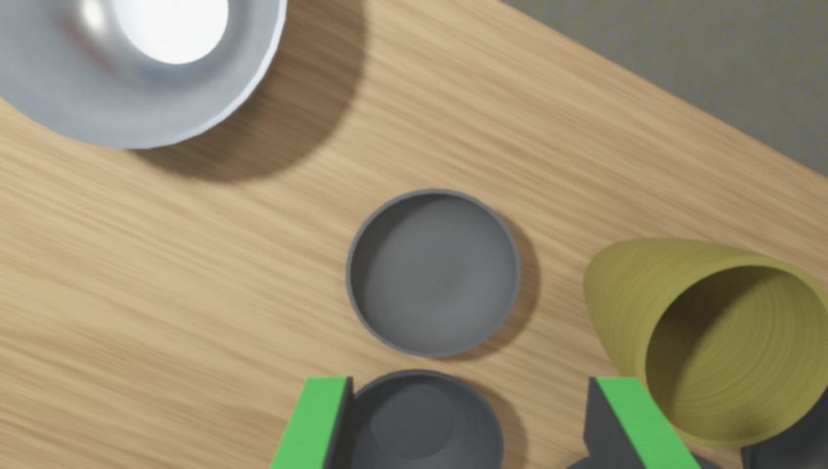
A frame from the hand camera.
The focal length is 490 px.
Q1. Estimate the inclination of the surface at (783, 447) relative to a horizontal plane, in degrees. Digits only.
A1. 0

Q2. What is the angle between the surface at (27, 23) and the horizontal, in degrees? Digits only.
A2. 61

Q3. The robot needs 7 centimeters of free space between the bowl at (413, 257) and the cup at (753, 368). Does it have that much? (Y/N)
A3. N

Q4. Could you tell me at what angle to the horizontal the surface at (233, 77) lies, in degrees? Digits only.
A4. 47

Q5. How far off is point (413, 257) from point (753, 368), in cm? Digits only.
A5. 21

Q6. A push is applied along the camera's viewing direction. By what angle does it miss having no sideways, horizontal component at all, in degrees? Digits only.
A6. 12

